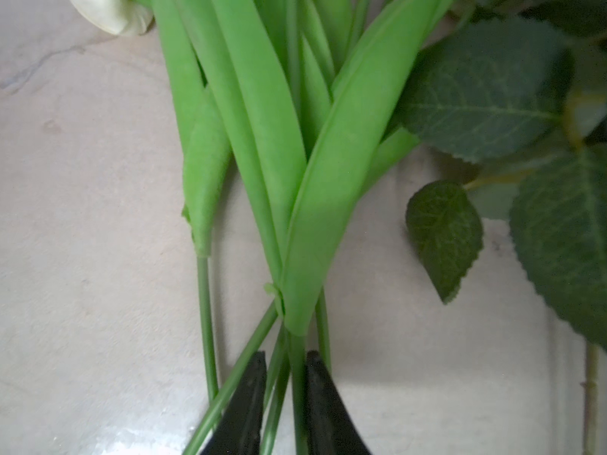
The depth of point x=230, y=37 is 75 mm.
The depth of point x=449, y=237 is 88 mm.
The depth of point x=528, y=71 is 71 mm.
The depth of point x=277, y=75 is 78 mm.
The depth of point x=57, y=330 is 112 mm.
